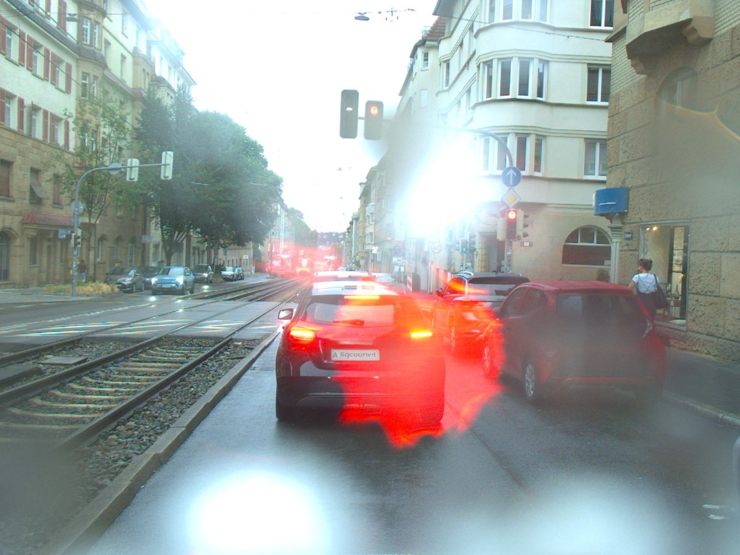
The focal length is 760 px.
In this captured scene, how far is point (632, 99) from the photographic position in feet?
59.6

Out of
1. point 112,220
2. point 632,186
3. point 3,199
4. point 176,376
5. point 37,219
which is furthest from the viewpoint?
point 112,220

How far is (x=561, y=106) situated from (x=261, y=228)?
159ft

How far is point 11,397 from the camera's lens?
8.82 metres

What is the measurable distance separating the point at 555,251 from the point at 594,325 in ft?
85.9

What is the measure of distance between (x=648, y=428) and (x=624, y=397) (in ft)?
5.01

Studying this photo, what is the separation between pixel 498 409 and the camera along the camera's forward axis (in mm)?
8862

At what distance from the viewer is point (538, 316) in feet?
31.1

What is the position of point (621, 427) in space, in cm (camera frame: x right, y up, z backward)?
(276, -157, -842)

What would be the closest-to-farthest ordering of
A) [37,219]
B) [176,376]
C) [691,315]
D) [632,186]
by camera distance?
1. [176,376]
2. [691,315]
3. [632,186]
4. [37,219]

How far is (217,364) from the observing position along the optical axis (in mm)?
12960

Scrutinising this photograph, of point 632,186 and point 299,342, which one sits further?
point 632,186

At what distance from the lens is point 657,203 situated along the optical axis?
1662 cm

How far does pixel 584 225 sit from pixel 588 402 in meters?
27.0

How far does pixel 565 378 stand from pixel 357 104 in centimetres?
1423

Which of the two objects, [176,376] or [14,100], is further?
[14,100]

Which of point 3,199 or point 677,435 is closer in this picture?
point 677,435

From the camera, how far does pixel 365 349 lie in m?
7.52

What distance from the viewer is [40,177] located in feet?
136

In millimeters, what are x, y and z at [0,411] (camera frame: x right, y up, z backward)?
(-4078, -1406, -8346)

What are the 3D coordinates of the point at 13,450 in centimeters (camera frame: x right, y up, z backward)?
(-325, -151, -692)

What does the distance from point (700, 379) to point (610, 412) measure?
2498 millimetres

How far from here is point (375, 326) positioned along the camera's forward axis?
756 cm
